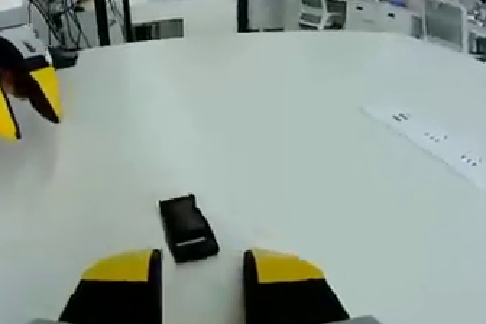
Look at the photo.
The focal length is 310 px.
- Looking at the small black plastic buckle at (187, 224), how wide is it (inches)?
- The estimated width of the small black plastic buckle at (187, 224) is 0.8 inches.
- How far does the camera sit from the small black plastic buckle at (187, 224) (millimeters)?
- From the viewpoint of this photo, the small black plastic buckle at (187, 224) is 139 millimeters away.
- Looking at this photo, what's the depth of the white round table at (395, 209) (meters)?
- In camera coordinates, the white round table at (395, 209) has a depth of 0.156 meters.
